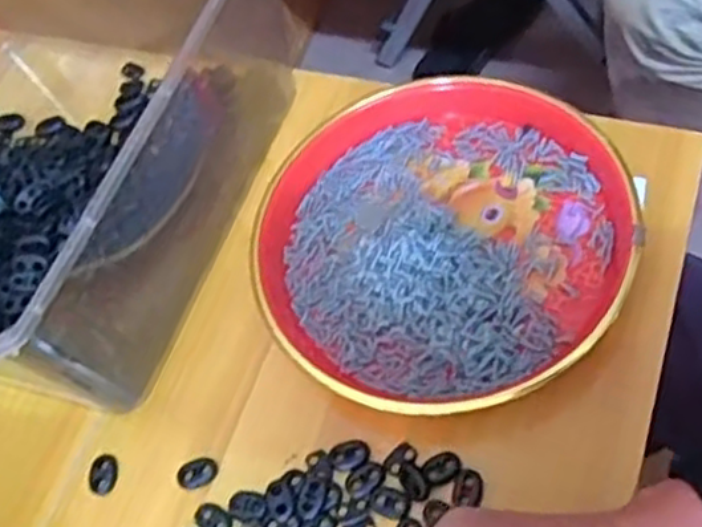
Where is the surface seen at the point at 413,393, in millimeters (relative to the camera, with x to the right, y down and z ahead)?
(35, 70, 474)

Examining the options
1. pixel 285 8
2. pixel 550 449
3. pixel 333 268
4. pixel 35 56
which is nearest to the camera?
pixel 550 449

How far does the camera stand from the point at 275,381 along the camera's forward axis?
49.8 cm

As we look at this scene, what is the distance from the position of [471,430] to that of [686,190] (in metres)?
0.197

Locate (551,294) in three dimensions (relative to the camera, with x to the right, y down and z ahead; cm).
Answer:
(11.4, 1.7, 48.8)

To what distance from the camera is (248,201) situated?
0.561 metres

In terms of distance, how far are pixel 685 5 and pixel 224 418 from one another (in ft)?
1.504

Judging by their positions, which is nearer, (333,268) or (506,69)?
(333,268)

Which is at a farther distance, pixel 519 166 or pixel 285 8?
pixel 285 8

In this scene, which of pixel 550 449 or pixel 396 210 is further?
pixel 396 210

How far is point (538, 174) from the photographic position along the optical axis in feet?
1.732

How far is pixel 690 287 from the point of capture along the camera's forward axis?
57.5 centimetres

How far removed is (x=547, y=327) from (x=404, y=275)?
3.38 inches

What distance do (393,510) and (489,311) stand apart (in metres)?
0.118

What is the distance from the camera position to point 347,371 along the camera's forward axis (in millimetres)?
492

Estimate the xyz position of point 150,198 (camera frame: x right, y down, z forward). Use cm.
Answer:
(-11.9, -4.0, 55.0)

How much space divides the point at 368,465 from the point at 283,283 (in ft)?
0.393

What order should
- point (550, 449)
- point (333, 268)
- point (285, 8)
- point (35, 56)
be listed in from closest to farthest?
1. point (550, 449)
2. point (333, 268)
3. point (35, 56)
4. point (285, 8)

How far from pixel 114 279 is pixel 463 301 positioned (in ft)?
0.661

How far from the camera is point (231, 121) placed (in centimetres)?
57.9

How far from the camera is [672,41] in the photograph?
67.4cm

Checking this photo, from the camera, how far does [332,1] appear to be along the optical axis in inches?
46.78

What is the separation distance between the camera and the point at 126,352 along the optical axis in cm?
49.8
